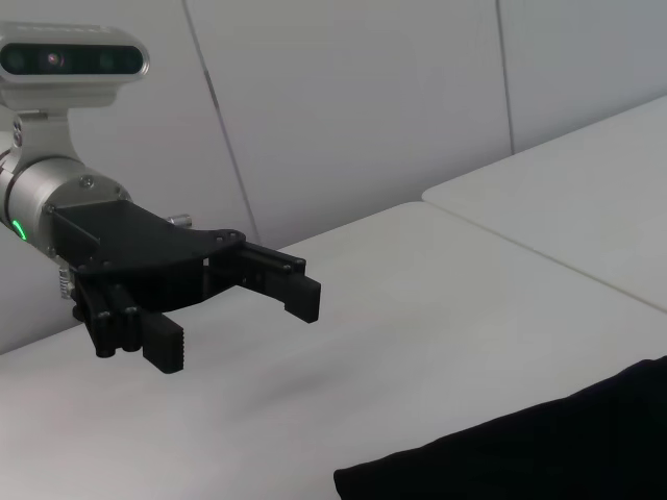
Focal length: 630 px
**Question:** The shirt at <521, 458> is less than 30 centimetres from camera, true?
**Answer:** no

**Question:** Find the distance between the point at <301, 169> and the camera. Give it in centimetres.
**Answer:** 85.0

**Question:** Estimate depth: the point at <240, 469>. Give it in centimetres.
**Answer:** 46.0

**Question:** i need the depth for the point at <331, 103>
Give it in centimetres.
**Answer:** 82.7

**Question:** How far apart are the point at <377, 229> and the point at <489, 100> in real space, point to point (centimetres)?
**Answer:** 26.9

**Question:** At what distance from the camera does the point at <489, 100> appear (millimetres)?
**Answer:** 898

